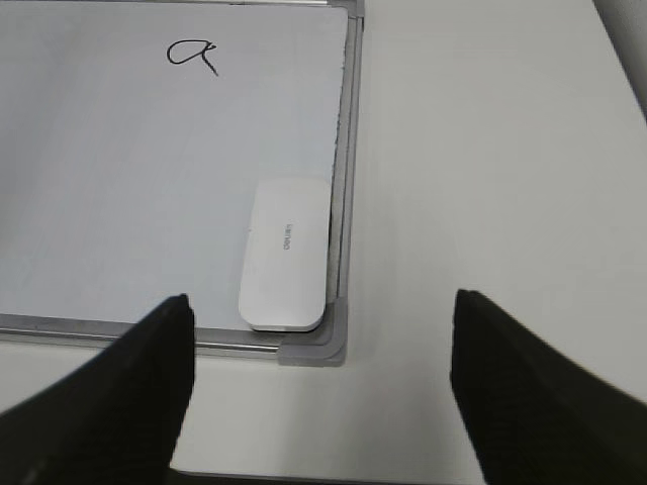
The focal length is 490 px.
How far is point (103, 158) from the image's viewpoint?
1.504 ft

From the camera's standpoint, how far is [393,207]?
1.411 ft

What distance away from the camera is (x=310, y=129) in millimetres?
470

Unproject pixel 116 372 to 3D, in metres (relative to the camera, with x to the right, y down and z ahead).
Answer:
(-0.035, 0.025, 0.084)

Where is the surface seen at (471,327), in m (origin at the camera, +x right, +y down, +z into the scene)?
(0.031, 0.022, 0.105)

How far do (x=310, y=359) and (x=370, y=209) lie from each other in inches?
5.75

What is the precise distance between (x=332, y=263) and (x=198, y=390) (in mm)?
133

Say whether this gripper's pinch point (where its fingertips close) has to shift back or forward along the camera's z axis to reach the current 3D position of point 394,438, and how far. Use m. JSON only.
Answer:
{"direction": "forward", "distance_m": 0.202}

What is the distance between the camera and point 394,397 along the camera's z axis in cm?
33.7

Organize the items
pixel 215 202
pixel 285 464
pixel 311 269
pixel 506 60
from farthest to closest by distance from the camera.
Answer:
pixel 506 60 > pixel 215 202 > pixel 311 269 > pixel 285 464

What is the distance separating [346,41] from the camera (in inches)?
21.92

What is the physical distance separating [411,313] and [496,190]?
0.146 m

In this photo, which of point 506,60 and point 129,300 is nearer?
point 129,300

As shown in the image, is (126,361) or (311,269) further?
(311,269)

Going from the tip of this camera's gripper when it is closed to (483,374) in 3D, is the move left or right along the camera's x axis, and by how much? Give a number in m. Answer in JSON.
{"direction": "right", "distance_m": 0.033}

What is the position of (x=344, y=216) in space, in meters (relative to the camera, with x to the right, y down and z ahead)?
(0.016, -0.006, 0.417)

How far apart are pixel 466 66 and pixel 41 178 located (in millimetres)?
435

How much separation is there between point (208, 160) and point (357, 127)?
0.146 meters

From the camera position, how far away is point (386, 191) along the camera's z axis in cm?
44.0

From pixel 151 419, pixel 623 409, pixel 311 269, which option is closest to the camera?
pixel 623 409

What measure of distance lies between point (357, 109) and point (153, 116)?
0.202 m

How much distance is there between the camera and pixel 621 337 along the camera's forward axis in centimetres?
35.9

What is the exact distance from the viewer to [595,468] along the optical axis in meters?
0.062

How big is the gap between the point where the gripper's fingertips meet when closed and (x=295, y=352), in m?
0.230

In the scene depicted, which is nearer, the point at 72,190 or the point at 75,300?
the point at 75,300

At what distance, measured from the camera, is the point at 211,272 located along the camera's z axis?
386mm

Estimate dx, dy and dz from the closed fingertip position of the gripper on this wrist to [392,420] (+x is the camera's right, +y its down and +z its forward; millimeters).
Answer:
(45, 105, 208)
